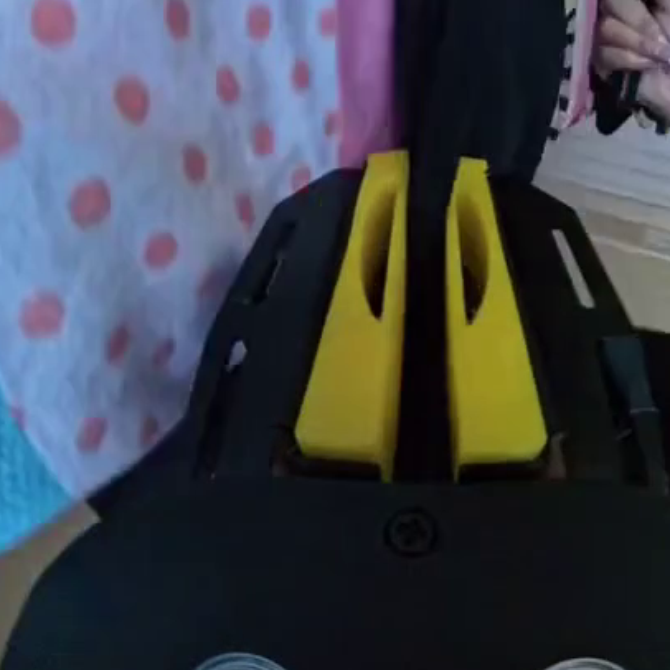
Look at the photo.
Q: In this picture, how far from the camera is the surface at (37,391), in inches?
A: 3.6 in
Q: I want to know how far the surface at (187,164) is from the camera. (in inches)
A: 4.0 in
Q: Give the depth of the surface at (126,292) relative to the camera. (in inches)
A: 4.0 in
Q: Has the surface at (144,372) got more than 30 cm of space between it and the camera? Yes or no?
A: No
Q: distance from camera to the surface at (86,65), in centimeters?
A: 7.3 cm
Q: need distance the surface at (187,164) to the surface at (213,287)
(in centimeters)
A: 3.4 cm
